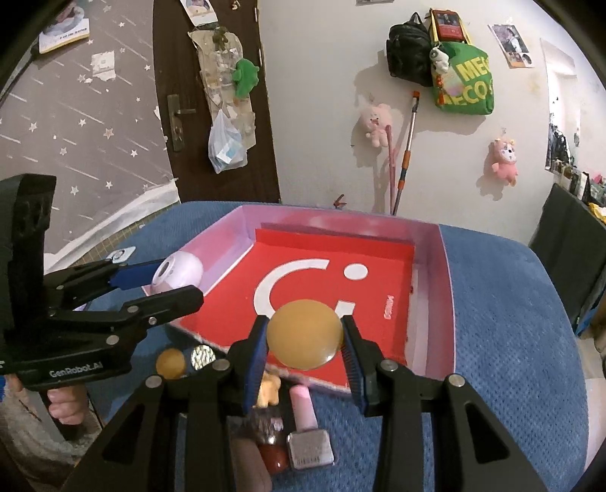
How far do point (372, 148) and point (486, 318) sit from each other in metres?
1.218

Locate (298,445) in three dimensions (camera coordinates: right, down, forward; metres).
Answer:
(-0.004, 0.135, 0.133)

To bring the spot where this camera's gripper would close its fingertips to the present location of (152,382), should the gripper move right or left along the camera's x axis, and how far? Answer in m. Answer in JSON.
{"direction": "left", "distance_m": 0.055}

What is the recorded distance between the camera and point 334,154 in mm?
1304

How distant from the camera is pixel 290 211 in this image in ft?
1.155

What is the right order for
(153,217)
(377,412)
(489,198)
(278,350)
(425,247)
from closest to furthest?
(377,412), (278,350), (425,247), (153,217), (489,198)

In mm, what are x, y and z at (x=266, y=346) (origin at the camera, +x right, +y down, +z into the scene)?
(-18, 39, 103)

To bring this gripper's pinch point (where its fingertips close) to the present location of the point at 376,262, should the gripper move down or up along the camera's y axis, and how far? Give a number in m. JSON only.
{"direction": "up", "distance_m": 0.037}

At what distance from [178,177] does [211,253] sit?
2.364 feet

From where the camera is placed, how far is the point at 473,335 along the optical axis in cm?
20.3

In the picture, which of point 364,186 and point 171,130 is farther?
point 364,186

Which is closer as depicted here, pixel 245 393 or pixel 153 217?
pixel 245 393

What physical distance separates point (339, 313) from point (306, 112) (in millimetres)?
1356

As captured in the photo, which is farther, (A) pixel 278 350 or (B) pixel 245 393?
(A) pixel 278 350

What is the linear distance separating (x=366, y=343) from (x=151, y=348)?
10.60 inches

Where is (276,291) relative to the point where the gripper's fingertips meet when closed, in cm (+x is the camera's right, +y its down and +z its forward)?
(-3.7, 0.1, 17.1)

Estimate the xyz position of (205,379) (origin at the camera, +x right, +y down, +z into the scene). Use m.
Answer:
(-0.034, 0.040, 0.068)

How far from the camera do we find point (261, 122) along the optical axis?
48.87 inches

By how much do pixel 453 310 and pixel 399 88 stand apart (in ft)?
4.168

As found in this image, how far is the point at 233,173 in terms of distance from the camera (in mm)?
1153

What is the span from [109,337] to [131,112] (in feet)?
2.806

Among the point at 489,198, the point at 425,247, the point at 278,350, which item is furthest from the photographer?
the point at 489,198

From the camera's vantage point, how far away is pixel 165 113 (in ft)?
2.187

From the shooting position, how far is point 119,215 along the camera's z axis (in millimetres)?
586

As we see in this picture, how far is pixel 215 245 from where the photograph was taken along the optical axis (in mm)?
343

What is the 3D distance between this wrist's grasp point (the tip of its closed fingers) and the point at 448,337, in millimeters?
114

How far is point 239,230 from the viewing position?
1.277 ft
